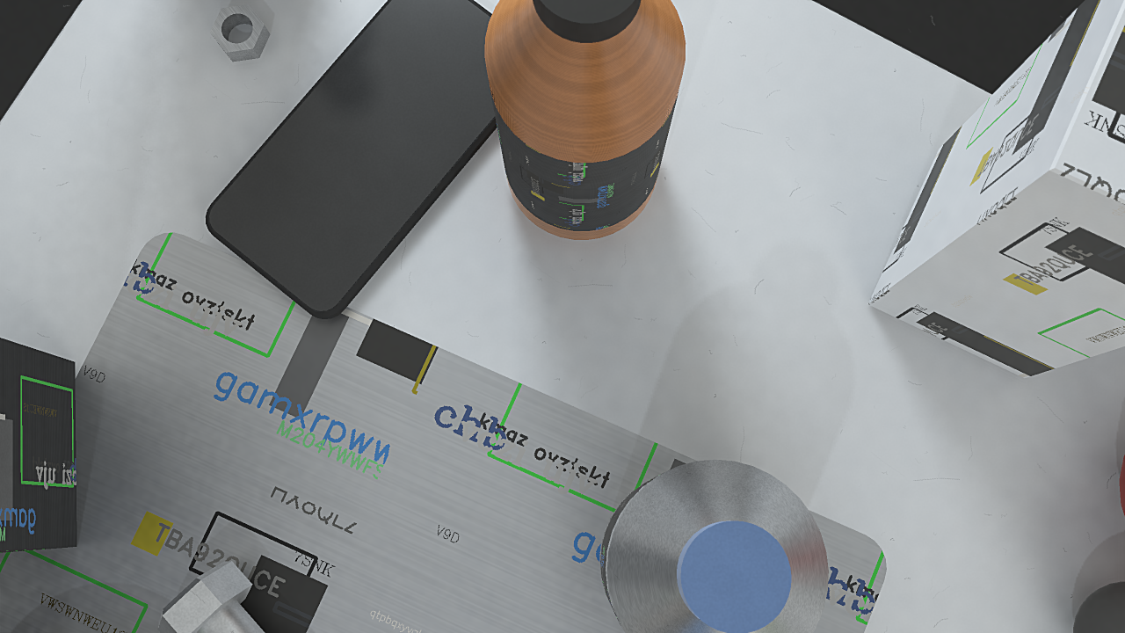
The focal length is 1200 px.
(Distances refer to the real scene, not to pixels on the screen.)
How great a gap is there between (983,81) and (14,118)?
1.01 metres

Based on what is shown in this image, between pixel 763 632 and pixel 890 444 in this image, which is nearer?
pixel 763 632

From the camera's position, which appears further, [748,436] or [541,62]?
[748,436]

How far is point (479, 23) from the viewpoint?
489 millimetres

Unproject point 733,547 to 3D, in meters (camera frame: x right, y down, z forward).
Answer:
(0.047, 0.063, 0.327)

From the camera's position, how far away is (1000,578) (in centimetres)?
45.9

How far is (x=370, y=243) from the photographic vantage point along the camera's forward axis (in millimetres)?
474

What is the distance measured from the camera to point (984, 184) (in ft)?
1.19

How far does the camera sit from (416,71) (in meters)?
0.49

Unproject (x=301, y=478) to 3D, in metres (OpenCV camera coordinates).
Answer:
(-0.101, 0.063, 0.467)

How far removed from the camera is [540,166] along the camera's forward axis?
39.5cm

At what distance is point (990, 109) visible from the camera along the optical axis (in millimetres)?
415

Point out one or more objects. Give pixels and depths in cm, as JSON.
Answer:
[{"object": "nut", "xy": [231, 21], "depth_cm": 49.4}, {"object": "bottle", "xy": [715, 559], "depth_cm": 32.7}]

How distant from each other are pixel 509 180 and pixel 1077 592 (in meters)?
0.27

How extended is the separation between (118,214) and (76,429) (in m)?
0.09

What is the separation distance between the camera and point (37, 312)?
479mm

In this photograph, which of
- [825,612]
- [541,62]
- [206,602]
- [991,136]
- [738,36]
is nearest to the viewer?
[541,62]

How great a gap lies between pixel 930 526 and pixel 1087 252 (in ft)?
0.54
